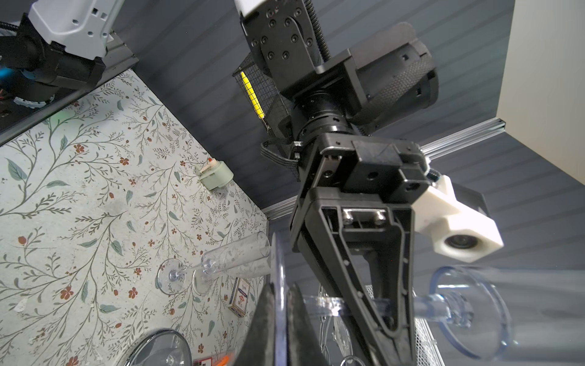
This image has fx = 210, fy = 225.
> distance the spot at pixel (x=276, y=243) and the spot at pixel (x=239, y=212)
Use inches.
27.3 inches
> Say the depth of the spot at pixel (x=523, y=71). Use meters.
0.563 meters
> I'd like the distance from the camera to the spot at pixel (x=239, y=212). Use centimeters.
77.3 centimeters
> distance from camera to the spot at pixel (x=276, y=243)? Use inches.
4.1 inches
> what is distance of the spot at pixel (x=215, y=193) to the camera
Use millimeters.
693 millimeters
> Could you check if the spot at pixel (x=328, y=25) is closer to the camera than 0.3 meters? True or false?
false
